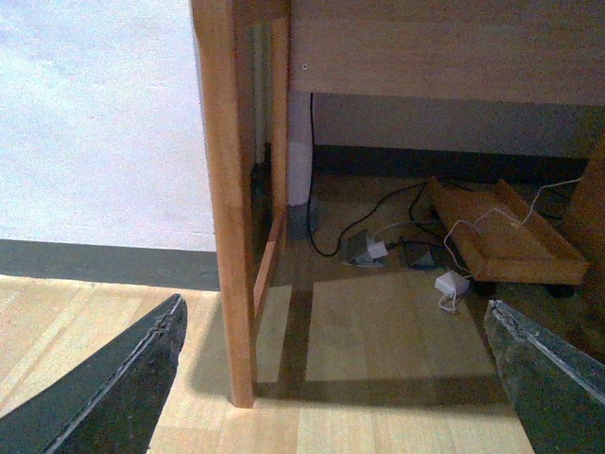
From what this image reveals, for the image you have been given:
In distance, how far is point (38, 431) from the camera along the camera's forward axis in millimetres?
61

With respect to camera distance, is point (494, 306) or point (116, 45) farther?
point (116, 45)

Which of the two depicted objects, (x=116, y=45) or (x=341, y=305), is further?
(x=341, y=305)

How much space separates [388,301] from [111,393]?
0.840 metres

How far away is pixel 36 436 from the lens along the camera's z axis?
61 millimetres

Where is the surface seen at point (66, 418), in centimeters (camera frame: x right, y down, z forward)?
(-3.8, 3.0, 6.0)

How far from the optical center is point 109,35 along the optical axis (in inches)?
23.22

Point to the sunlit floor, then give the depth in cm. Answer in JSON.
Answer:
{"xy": [378, 321], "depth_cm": 80.8}

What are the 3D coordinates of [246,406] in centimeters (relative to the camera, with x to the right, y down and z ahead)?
(-9.0, 27.9, 60.3)

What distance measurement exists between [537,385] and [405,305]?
0.806 metres

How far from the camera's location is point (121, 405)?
6.8 cm

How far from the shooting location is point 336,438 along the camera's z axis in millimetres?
585

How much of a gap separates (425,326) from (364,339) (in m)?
0.139

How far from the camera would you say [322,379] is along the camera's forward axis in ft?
2.223

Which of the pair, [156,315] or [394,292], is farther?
[394,292]

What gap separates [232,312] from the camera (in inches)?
18.90

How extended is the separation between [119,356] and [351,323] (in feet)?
2.489

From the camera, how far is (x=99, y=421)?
6.2cm
